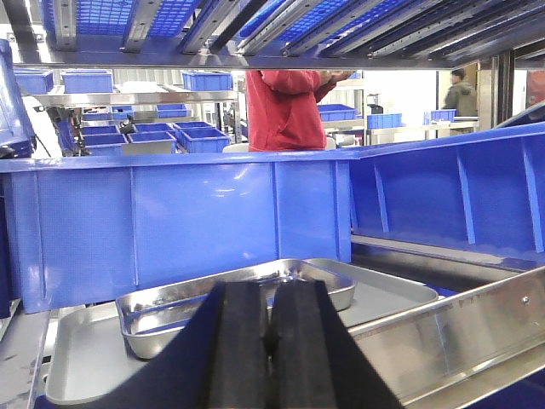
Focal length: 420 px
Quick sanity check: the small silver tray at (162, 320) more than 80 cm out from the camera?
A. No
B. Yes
A.
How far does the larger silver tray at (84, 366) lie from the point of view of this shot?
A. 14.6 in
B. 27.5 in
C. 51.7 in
A.
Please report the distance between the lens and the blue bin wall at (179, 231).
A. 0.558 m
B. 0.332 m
A.
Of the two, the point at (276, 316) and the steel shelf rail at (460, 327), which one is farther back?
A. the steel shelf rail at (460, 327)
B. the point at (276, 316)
A.
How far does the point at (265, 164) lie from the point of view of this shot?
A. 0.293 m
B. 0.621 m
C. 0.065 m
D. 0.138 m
B.
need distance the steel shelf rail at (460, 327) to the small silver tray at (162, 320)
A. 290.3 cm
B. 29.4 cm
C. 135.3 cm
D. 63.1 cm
B.
